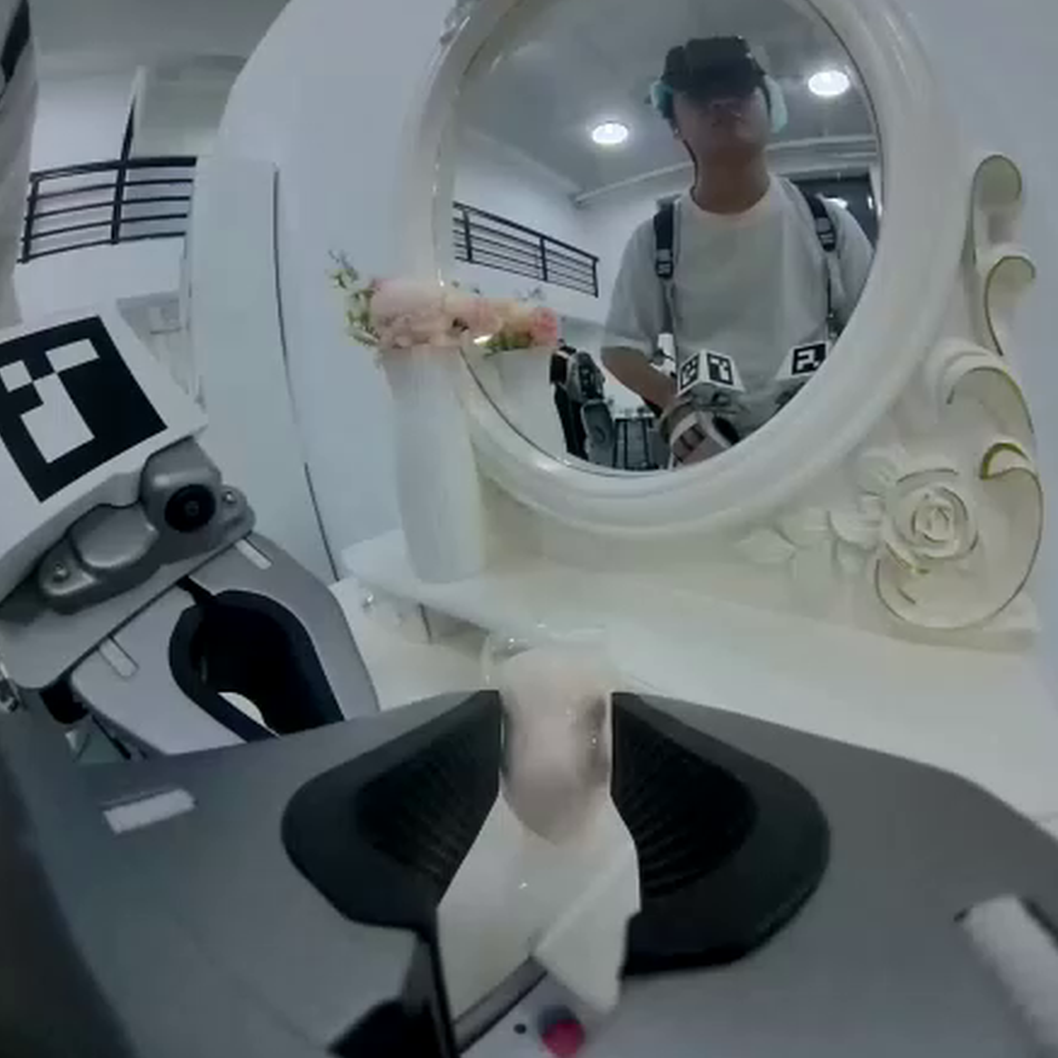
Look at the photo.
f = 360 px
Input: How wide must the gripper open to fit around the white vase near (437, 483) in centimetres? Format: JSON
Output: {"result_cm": 7.7}
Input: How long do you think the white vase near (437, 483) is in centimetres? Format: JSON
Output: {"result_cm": 23.2}
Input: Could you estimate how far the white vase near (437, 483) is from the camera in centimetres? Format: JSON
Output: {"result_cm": 35.6}
